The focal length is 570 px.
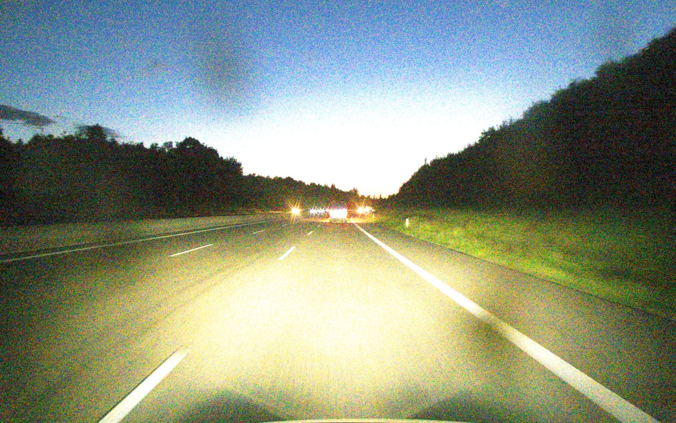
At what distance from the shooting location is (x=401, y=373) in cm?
539

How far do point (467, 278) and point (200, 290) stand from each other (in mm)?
6166

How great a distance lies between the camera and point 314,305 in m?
9.11

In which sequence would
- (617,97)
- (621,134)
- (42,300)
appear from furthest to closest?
(617,97) → (621,134) → (42,300)

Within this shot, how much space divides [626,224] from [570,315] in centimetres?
1091

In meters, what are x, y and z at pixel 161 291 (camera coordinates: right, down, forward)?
(-3.30, 1.45, 10.33)

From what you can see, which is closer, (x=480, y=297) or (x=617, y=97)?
(x=480, y=297)

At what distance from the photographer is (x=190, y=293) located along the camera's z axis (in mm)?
10179

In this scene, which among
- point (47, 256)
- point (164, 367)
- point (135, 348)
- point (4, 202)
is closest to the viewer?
point (164, 367)

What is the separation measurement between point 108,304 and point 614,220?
53.2ft

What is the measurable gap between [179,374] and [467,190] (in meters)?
51.0

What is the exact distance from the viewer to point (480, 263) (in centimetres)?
1718

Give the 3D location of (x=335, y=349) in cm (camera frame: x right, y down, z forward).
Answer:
(-9, 148, 626)

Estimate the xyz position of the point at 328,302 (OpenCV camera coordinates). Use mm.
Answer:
(-251, 1495, 9419)

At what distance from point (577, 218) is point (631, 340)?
15617 mm

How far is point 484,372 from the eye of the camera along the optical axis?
18.0 feet

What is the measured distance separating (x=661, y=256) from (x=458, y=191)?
43351mm

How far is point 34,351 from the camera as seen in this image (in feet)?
19.3

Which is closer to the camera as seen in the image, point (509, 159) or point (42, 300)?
point (42, 300)

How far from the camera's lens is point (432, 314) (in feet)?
27.7

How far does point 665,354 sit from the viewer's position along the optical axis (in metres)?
6.28

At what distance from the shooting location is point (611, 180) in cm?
2494

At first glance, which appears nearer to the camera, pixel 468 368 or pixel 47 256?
pixel 468 368
